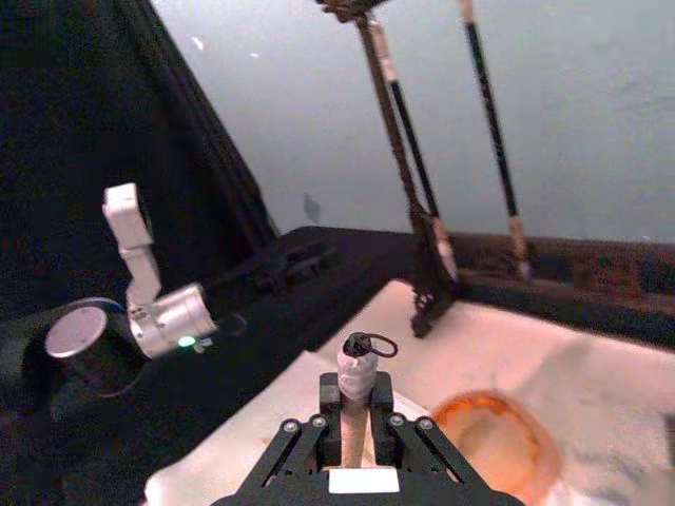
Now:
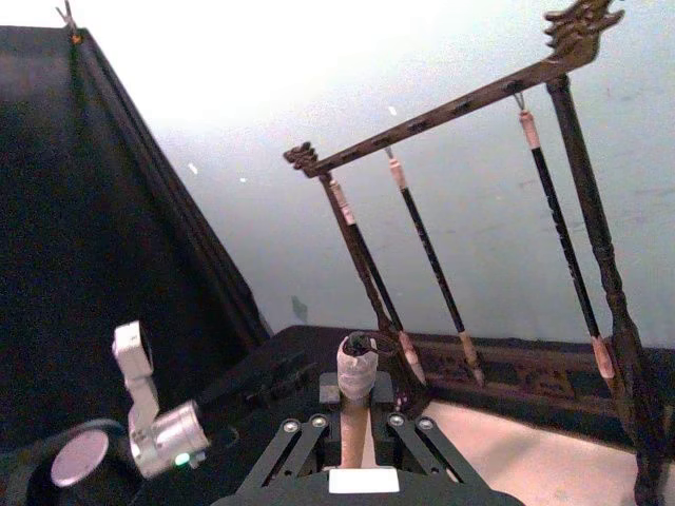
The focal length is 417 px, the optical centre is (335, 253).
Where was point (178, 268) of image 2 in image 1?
[182, 159]
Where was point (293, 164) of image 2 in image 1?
[322, 6]
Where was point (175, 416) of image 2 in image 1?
[179, 297]
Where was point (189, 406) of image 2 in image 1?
[193, 288]
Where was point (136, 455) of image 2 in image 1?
[137, 334]
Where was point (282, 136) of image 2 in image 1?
out of view
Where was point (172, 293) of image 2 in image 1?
[176, 185]
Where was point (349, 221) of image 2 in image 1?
[389, 78]
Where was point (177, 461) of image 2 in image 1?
[181, 343]
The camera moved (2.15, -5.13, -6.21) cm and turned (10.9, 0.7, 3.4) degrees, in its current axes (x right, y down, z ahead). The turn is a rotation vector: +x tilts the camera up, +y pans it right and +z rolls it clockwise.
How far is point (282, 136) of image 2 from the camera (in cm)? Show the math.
Match in image 1: out of view, so can't triangulate
Depth ≈ 73.6 cm
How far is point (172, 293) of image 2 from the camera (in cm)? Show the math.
Match in image 1: (176, 185)
Lens distortion: small
With the camera's turn undone = (176, 185) rotated by (-10.9, -0.7, -3.4) degrees = (170, 274)
Shift in y = 274 − 293 = -19 px
Pixels from centre = 274 − 253 = 21 px
Depth = (focal length × move down − pixels from centre × move ahead) / shift = (417 × (-5.13) − 21 × (-6.21)) / (-19) = (-2139.21 − (-130.41)) / (-19) = -2008.8 / (-19) = 105.7 cm
